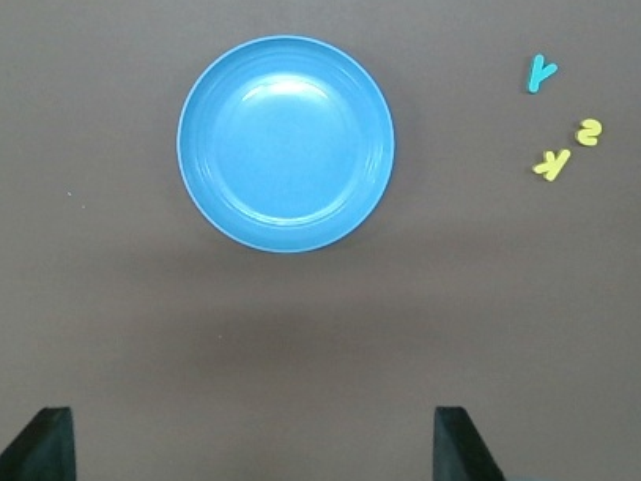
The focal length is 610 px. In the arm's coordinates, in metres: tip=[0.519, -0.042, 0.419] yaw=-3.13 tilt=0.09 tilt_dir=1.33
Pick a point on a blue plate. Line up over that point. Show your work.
Blue plate: at (284, 128)
Spot straight below the gripper: (293, 178)
Gap right in the image ≈ -0.007 m
Gap up in the image ≈ 0.047 m
Image right, in the arm's axes = (cos(yaw), sin(yaw)) = (cos(-3.13), sin(-3.13)) = (-1.000, -0.012)
Image up, in the arm's axes = (-sin(yaw), cos(yaw)) = (0.012, -1.000)
Move = gap right × image right + gap up × image up = -0.007 × (-1.000, -0.012) + 0.047 × (0.012, -1.000) = (0.008, -0.047) m
Goal = tip + move = (0.519, -0.042) + (0.008, -0.047) = (0.527, -0.089) m
Distance to move = √(0.008² + (-0.047)²) = 0.048 m
Lined up to begin with (within 0.02 m)? 0.048 ≥ 0.02, so no
